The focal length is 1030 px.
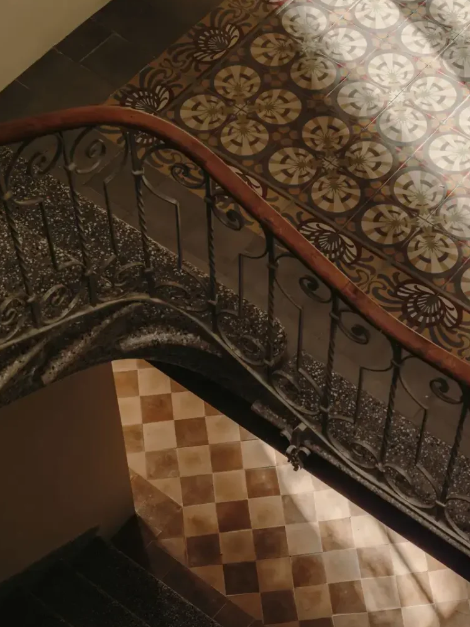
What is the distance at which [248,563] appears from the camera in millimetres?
6128

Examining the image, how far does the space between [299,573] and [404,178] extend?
2581mm

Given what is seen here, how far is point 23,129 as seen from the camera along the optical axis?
267 centimetres

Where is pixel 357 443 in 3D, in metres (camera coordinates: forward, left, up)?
(3.42, -0.41, -0.43)

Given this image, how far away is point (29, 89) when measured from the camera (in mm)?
5057

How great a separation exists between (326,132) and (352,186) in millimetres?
355

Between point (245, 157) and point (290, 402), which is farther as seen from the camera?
point (245, 157)

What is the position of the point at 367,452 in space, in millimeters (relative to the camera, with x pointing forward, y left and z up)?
(3432, -442, -462)

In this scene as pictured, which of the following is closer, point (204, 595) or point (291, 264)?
point (291, 264)

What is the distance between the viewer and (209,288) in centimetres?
339

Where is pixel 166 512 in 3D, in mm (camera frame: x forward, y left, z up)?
(6306, 412, -1207)

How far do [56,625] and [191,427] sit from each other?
148cm

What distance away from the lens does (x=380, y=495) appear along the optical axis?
3378mm

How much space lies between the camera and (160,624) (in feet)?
18.9

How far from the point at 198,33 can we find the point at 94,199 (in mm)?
1186

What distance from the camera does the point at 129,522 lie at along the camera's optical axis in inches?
249

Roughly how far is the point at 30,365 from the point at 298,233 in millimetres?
1051

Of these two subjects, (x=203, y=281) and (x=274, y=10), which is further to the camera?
(x=274, y=10)

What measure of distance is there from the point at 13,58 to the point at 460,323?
2.52 meters

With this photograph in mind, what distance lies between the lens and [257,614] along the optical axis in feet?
19.6

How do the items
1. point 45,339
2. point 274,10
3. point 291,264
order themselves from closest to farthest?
point 45,339
point 291,264
point 274,10

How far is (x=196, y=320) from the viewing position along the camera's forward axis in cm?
350

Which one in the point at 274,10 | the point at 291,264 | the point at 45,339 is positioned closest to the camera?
the point at 45,339
